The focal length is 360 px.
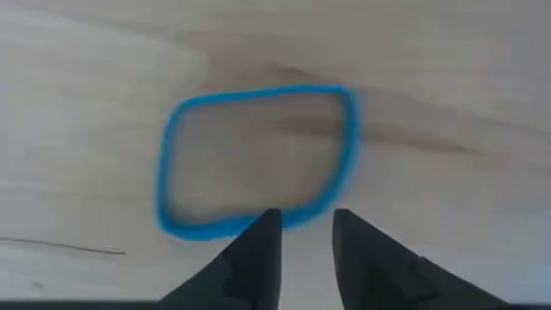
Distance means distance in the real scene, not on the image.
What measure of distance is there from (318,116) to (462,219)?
6.7 centimetres

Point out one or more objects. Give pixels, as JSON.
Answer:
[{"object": "blue-looking band", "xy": [255, 161]}]

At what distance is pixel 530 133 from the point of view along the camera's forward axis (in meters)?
0.12

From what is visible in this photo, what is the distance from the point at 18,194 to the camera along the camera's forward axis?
4.08 inches

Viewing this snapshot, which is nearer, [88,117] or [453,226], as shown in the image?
[88,117]

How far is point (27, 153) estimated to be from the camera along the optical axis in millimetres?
101

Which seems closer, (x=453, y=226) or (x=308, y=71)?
(x=308, y=71)

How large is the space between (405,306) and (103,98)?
0.09m

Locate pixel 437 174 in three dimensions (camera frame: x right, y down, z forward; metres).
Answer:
(0.055, 0.007, 0.122)

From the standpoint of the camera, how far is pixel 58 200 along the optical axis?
106 mm

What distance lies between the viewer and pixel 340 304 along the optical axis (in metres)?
0.13

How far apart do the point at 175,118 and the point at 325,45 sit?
4.8 cm

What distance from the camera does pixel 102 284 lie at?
115 mm

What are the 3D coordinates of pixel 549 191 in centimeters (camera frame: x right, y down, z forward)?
(10.0, 1.3, 13.1)

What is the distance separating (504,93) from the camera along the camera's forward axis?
0.12 m

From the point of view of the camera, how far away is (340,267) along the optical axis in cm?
9.8

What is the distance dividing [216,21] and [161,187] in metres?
0.05

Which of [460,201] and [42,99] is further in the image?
[460,201]
